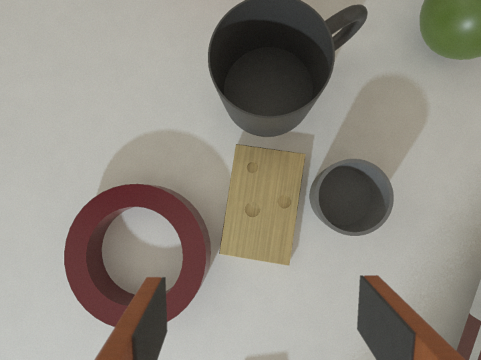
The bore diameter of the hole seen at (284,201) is 1 cm.
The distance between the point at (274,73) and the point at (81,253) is 21 cm.
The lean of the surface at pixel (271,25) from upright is 1 deg.
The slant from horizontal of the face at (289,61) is 0 deg.
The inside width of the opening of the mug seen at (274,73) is 8 cm.
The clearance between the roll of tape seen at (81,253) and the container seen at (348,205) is 9 cm.
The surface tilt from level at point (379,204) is 87 deg.
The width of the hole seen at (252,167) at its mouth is 1 cm.
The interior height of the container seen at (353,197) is 3 cm.
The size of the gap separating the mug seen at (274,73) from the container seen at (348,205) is 4 cm.
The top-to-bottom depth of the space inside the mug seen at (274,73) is 7 cm.
